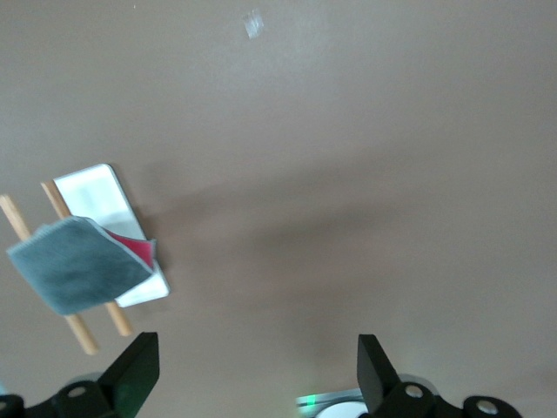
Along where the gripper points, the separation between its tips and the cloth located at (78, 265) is 0.27 m.
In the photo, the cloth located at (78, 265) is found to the left of the gripper.
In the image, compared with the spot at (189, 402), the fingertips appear higher.
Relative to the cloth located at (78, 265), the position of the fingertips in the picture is lower.
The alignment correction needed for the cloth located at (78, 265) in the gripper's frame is 0.26 m to the left and 0.03 m down.
